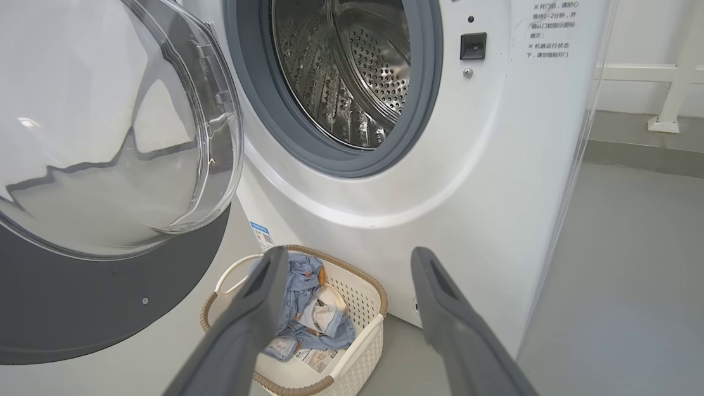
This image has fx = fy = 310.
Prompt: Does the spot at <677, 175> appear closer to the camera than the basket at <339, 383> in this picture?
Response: No.

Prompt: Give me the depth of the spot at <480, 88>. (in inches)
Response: Roughly 11.4 in.

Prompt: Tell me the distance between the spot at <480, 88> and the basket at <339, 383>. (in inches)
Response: Roughly 14.6 in.

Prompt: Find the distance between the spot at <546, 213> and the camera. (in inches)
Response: Roughly 11.8 in.

